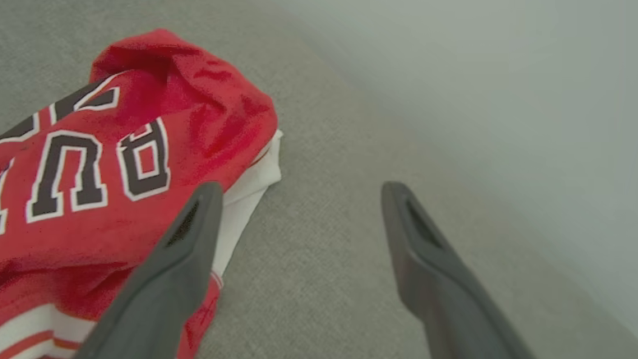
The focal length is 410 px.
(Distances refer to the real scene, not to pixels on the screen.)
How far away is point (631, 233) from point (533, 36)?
256 millimetres

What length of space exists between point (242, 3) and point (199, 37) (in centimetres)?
8.7

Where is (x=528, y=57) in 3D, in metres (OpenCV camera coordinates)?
(0.219, -0.128, 0.427)

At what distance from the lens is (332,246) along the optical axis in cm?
27.5

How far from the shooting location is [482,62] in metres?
0.456

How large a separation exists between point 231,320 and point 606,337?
0.328 metres

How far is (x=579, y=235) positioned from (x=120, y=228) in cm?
53.4

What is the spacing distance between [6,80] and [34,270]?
17.1cm

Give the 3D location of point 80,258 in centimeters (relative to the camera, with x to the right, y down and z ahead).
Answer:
(-9.0, 3.0, 14.5)

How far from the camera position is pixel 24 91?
243 millimetres

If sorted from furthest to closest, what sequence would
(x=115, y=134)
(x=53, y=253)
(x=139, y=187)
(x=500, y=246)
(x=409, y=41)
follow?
1. (x=409, y=41)
2. (x=500, y=246)
3. (x=115, y=134)
4. (x=139, y=187)
5. (x=53, y=253)

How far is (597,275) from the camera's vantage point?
1.709 feet

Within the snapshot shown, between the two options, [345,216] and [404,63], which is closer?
[345,216]

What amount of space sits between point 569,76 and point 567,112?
0.131 ft

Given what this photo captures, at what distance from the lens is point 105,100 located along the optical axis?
0.209 m

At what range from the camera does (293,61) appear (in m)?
0.370

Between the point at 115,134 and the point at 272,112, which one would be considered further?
the point at 272,112

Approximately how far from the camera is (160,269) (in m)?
0.079

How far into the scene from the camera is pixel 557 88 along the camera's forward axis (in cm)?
42.7

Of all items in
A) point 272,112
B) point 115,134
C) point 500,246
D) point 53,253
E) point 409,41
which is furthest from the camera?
point 409,41

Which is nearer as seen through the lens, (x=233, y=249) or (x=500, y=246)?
(x=233, y=249)

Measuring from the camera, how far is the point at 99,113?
0.200 meters

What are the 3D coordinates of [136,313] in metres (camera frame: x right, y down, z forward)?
(-0.033, 0.024, 0.070)
